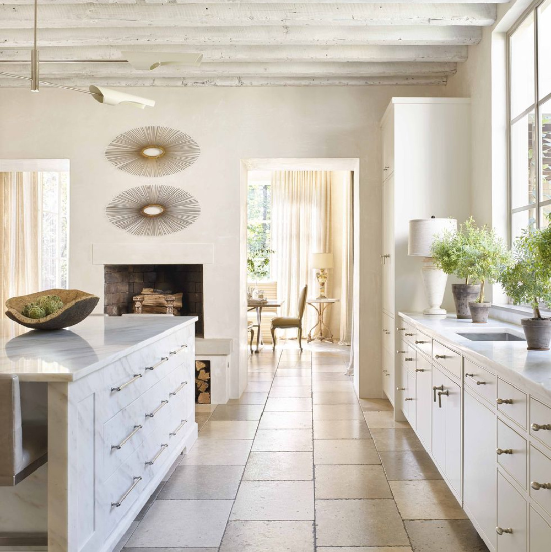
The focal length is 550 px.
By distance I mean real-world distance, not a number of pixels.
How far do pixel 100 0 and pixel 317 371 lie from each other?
4.36 m

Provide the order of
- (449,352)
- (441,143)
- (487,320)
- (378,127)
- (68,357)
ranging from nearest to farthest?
(68,357), (449,352), (487,320), (441,143), (378,127)

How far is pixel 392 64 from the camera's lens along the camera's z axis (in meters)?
4.85

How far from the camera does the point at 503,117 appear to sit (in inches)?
152

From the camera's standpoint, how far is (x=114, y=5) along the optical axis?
3.74 m

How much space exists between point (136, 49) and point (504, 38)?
276 centimetres

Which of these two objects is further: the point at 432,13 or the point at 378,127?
the point at 378,127

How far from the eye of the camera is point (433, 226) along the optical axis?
3.91m

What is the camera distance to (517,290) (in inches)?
92.0

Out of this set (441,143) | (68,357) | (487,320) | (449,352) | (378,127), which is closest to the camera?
(68,357)

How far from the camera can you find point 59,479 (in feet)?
5.97

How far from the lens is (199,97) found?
5.21 meters

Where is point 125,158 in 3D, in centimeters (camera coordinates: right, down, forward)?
(-142, -111, 523)

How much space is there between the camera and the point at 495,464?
207 centimetres

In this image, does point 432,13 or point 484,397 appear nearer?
point 484,397

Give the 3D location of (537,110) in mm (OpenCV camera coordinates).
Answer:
(1597, -1011, 3369)

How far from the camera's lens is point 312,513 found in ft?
8.98

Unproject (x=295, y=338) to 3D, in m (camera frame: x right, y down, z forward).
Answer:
(0.32, 1.01, 8.92)

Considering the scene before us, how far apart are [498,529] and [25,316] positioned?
89.9 inches

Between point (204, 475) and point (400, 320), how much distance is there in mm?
1911

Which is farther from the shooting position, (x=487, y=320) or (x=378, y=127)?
(x=378, y=127)

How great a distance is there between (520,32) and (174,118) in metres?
3.01

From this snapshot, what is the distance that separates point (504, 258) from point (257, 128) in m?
2.76
